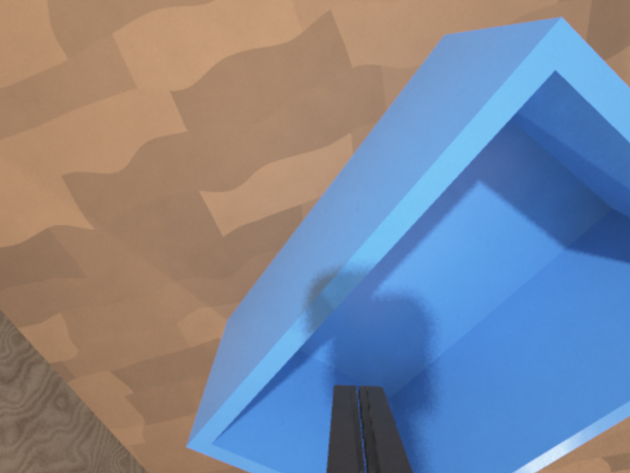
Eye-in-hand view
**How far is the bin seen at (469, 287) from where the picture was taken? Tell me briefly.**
About 210 mm from the camera.

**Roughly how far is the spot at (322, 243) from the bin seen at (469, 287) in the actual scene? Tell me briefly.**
I'd say 114 mm.

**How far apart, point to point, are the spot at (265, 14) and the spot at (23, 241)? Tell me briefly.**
~179 mm

